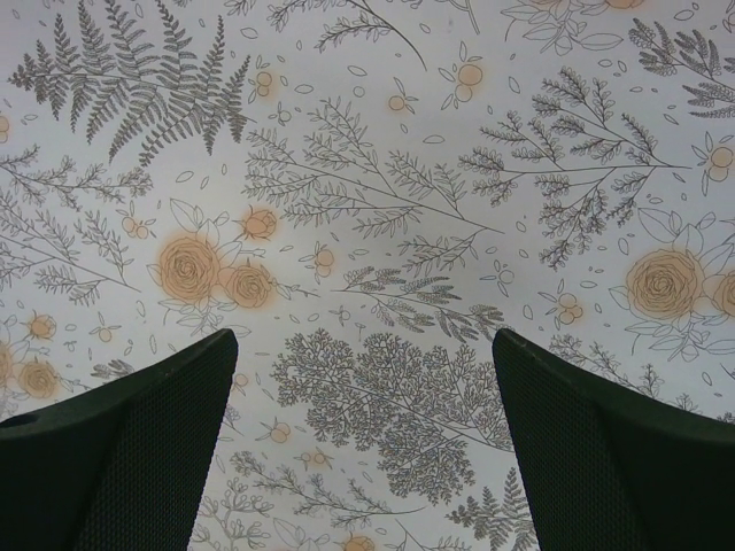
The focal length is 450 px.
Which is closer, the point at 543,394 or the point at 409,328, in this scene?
the point at 543,394

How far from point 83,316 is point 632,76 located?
360mm

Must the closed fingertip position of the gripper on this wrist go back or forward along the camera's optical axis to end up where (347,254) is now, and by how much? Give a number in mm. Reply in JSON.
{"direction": "forward", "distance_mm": 120}

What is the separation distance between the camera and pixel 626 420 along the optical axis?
0.250 ft

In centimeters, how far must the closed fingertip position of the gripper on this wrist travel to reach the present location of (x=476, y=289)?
13.0

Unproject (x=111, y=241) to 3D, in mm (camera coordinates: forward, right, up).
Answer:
(288, -165, 25)

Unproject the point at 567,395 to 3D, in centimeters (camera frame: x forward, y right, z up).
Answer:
(9.4, 4.2, -2.4)

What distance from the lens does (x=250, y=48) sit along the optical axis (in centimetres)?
25.9

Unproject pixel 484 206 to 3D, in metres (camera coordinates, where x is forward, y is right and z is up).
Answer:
(0.254, 0.065, 0.042)

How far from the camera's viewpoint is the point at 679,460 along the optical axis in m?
0.06

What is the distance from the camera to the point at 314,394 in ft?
0.94

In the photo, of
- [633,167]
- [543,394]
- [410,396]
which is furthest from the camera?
[410,396]

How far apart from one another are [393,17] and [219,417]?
22.4cm

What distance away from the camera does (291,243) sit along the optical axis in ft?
0.89

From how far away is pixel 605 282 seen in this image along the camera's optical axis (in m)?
0.25

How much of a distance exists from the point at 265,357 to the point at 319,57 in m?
0.18

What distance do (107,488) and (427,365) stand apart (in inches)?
8.36

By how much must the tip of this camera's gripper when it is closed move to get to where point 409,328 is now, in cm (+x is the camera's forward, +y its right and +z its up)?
(12.1, 2.6, -1.0)

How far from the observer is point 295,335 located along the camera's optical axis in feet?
0.92

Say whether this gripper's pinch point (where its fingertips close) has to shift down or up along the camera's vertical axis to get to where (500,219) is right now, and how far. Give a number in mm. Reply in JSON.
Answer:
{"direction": "up", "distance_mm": 53}

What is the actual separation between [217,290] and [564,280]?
0.682 ft

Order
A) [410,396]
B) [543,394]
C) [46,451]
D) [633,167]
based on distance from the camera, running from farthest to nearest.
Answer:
1. [410,396]
2. [633,167]
3. [543,394]
4. [46,451]

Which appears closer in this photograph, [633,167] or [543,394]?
[543,394]

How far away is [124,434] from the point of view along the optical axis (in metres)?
0.08

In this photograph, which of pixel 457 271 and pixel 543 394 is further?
pixel 457 271

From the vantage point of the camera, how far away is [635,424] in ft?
0.24
